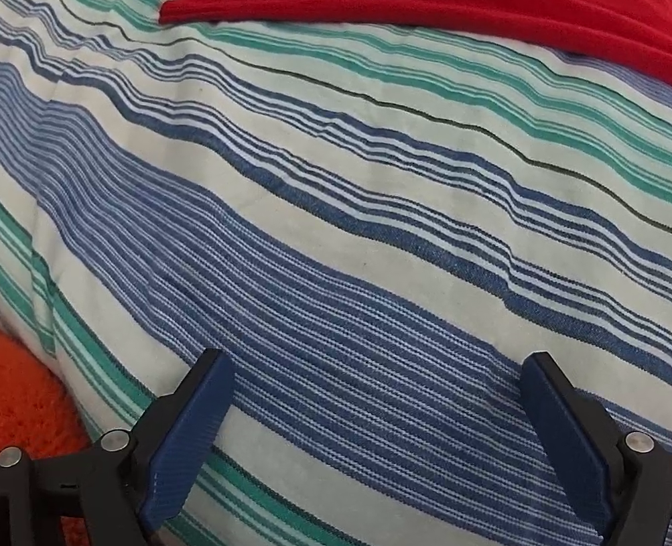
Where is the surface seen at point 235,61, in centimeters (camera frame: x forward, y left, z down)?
(18.2, 5.2, -10.3)

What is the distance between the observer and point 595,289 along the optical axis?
0.116m

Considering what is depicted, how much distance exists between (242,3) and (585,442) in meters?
0.254

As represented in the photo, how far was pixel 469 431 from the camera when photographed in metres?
0.105

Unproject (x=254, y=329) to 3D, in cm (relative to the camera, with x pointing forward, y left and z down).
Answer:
(12.4, 2.5, 1.7)

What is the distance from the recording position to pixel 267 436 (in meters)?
0.110

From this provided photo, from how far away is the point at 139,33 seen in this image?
8.13 inches

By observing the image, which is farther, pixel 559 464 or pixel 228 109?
pixel 228 109

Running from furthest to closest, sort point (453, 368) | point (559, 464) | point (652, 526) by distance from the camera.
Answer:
point (453, 368) → point (559, 464) → point (652, 526)

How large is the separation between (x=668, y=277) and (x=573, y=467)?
88mm

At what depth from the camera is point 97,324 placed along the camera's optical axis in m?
0.125

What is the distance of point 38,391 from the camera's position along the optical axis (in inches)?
4.64

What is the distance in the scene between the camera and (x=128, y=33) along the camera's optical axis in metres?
0.207

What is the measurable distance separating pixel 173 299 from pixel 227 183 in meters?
0.048

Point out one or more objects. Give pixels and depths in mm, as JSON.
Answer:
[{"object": "striped bedspread", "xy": [313, 203], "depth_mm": 141}]

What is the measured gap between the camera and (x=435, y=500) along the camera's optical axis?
0.098 metres

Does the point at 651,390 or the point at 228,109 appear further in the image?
the point at 228,109

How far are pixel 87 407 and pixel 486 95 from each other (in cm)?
19.1
